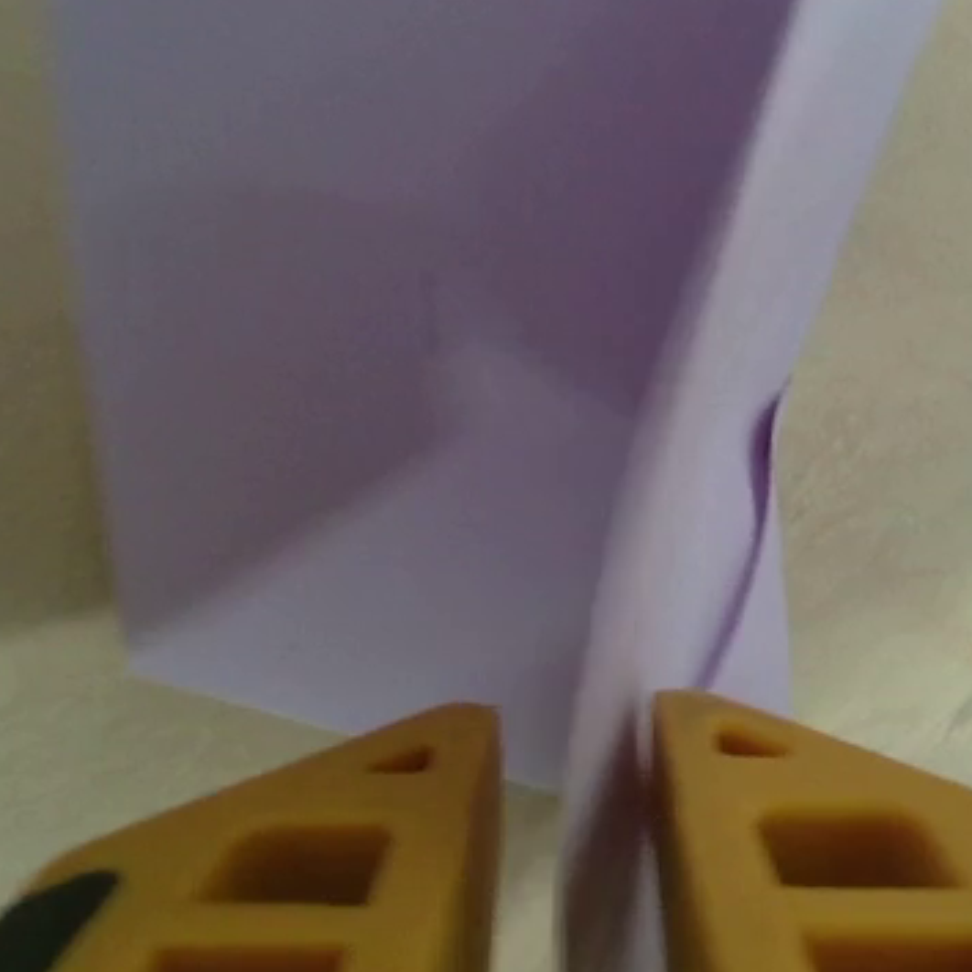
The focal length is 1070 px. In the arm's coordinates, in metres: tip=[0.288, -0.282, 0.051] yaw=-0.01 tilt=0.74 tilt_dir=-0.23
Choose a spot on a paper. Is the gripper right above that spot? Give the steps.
Paper: pixel (492, 28)
Where the gripper would land: (367, 545)
Gap right in the picture ≈ 0.017 m
Gap up in the picture ≈ 0.051 m
Picture right, in the arm's axes = (cos(yaw), sin(yaw)) = (cos(-0.01), sin(-0.01)) = (1.000, -0.010)
Picture up, in the arm's axes = (-sin(yaw), cos(yaw)) = (0.010, 1.000)
Move = gap right × picture right + gap up × picture up = 0.017 × (1.000, -0.010) + 0.051 × (0.010, 1.000) = (0.018, 0.051) m
New position = tip + move = (0.288, -0.282) + (0.018, 0.051) = (0.306, -0.231) m
Length of the move = √(0.018² + 0.051²) = 0.054 m
Lined up (within 0.02 m)? 0.054 ≥ 0.02, so no
